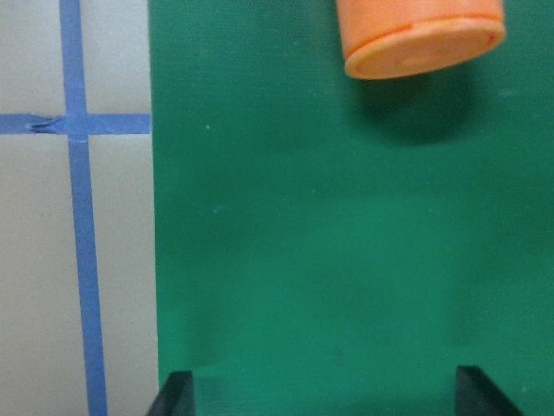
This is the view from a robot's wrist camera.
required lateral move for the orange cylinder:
Right.
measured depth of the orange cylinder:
117 mm.
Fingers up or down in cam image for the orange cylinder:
Up.
